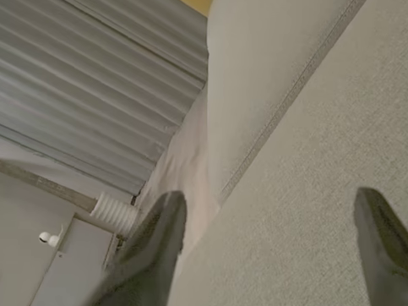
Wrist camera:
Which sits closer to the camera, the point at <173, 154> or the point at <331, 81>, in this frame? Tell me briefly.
Should be the point at <331, 81>.

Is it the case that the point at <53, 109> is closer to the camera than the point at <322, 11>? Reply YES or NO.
NO

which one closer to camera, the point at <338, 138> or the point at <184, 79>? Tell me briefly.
It's the point at <338, 138>.

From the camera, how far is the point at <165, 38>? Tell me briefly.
Roughly 3.8 m.

